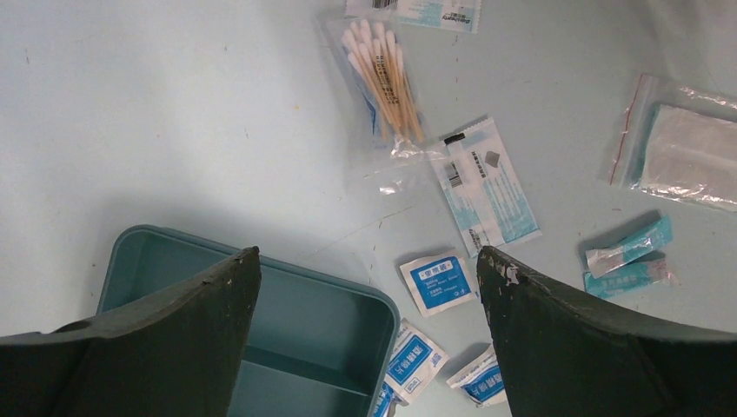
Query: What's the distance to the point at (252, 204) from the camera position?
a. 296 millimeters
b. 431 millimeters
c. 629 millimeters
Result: a. 296 millimeters
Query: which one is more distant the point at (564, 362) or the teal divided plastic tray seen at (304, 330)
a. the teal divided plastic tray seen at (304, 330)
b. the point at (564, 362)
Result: a. the teal divided plastic tray seen at (304, 330)
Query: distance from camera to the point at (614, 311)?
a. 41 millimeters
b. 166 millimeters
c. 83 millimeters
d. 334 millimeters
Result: c. 83 millimeters
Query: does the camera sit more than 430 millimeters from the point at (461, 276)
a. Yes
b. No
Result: b. No
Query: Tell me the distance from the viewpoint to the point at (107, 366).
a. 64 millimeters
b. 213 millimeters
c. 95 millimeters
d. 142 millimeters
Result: a. 64 millimeters
